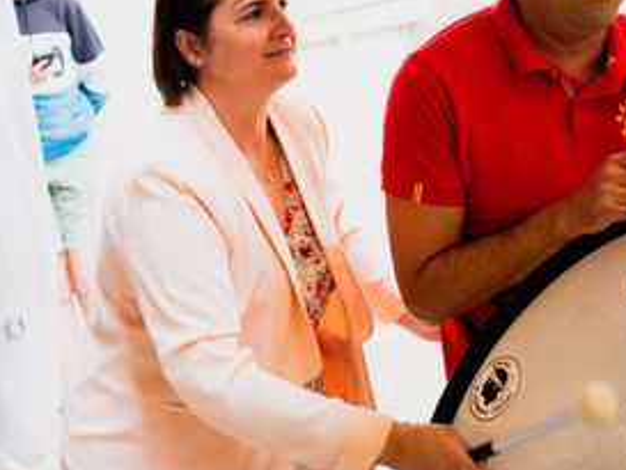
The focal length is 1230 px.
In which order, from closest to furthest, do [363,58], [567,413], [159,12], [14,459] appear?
[567,413], [159,12], [14,459], [363,58]

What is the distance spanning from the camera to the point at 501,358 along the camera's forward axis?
5.90 feet

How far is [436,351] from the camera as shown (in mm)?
5064

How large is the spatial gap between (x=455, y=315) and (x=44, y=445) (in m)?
1.45

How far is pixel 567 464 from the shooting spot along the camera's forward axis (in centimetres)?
164

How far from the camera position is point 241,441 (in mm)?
1850

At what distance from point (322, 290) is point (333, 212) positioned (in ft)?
0.49

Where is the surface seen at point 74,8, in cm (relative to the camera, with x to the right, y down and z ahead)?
(-89, -85, 455)

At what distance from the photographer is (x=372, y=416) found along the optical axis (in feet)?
5.77

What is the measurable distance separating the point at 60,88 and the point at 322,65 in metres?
1.52

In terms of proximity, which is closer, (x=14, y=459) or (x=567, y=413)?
(x=567, y=413)

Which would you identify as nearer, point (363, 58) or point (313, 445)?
point (313, 445)

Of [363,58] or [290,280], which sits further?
[363,58]

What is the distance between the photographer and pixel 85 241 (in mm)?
4700

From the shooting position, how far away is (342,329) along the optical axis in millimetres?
2054

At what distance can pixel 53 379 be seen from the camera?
9.97 feet

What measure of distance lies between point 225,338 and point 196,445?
0.83 feet

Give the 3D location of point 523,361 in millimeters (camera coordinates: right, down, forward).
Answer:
(298, 178, 1770)

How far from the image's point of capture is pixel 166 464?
192cm

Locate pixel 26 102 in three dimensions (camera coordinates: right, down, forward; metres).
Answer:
(-0.68, -0.32, 2.89)

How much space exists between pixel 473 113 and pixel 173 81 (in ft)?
1.57

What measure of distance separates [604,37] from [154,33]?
726 millimetres

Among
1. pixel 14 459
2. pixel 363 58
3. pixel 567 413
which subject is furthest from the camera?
pixel 363 58
